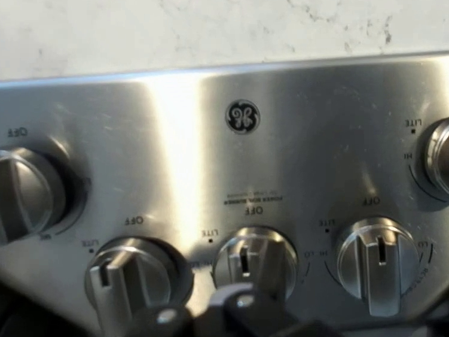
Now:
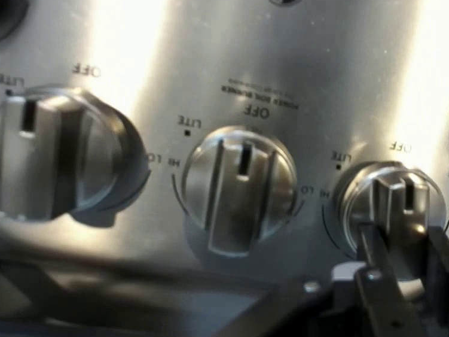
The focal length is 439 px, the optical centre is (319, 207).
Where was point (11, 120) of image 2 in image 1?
[95, 280]
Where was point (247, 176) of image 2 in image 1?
[248, 272]
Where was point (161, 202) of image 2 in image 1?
[207, 290]
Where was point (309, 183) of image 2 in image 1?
[309, 249]
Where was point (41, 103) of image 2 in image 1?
[108, 266]
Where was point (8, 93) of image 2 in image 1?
[90, 251]
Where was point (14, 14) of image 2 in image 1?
[80, 201]
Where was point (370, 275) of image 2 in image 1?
on the gripper
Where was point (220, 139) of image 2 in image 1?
[229, 245]
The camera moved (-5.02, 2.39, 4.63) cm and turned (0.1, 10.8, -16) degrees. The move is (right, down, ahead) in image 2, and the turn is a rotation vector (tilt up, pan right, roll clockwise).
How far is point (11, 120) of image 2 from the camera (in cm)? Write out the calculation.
In image 1: (95, 280)
Lens distortion: small
Without the rotation = (95, 280) rotated by (-0.1, -10.8, 16) degrees = (-35, 205)
Disparity in y = 205 - 120 = 85 px
Pixels from centre = 205 - 207 = -2 px
Depth = (focal length * move down - pixels from centre * move ahead) / disparity = (439 * 2.39 - (-2) * 4.63) / 85 = (1049.21 - (-9.26)) / 85 = 1058.47 / 85 = 12.5 cm
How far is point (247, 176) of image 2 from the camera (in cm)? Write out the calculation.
In image 1: (248, 272)
Lens distortion: small
Without the rotation = (248, 272) rotated by (-0.1, -10.8, 16) degrees = (144, 241)
Disparity in x = 144 - 247 = -103 px
Pixels from centre = 144 - 319 = -175 px
Depth = (focal length * move right - pixels from centre * move ahead) / disparity = (439 * (-5.02) - (-175) * 4.63) / (-103) = (-2203.78 - (-810.25)) / (-103) = -1393.53 / (-103) = 13.5 cm
